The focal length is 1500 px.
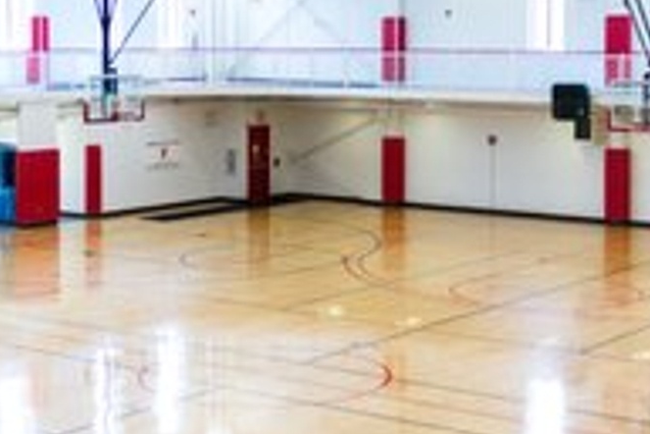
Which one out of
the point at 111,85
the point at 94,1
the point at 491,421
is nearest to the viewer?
the point at 491,421

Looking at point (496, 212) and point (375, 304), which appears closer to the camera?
point (375, 304)

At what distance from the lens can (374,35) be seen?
49401 millimetres

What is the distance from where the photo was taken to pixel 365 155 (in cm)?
4844

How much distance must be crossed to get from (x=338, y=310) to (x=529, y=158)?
17.5m

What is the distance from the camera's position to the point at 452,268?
113 feet

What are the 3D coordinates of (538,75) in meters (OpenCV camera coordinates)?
(6.21, -4.12, 43.65)

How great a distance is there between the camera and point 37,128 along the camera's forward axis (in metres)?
41.3

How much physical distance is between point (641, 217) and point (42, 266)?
17.6m

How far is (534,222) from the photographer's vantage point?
44.0 meters

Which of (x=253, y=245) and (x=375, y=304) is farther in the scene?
(x=253, y=245)

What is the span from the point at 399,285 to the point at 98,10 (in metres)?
13.8

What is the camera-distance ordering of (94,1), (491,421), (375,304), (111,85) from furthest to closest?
(94,1)
(111,85)
(375,304)
(491,421)

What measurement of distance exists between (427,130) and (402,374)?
24703 mm

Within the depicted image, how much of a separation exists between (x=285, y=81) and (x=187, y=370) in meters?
25.7

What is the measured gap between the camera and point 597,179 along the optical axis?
4357cm

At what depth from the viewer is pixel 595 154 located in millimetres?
43434

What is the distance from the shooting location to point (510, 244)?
39022mm

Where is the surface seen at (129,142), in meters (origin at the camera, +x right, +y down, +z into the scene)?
(-5.85, -2.22, 45.13)

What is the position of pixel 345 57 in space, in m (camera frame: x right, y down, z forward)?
(0.63, -4.90, 46.20)

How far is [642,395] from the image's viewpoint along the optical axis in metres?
21.7

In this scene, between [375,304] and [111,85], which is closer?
[375,304]

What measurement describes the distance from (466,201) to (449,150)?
1671 millimetres
